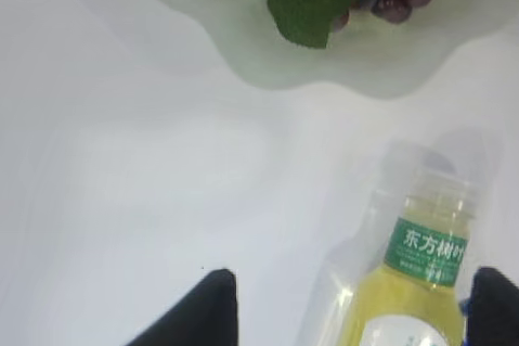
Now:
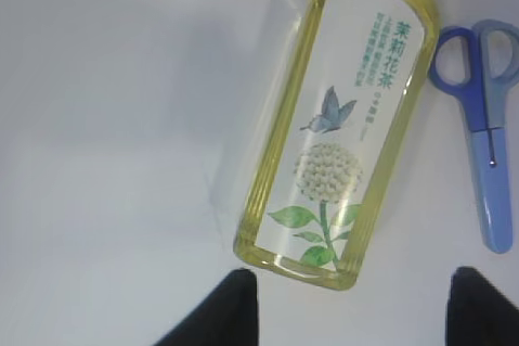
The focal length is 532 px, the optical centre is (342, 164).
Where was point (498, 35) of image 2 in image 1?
hidden
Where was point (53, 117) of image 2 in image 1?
out of view
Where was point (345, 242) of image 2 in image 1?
out of view
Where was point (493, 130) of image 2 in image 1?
out of view
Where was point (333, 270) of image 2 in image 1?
out of view
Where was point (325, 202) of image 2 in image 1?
out of view
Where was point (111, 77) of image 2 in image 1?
hidden
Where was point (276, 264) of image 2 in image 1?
out of view
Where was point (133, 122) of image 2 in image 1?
out of view
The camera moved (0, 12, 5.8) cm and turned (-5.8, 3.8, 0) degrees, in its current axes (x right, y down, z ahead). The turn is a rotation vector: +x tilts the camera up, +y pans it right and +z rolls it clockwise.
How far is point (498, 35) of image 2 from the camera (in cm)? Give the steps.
Same point in image 1: hidden, so can't triangulate
Depth ≈ 28.3 cm
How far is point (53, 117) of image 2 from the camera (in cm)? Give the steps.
Same point in image 1: out of view, so can't triangulate
Depth ≈ 27.4 cm
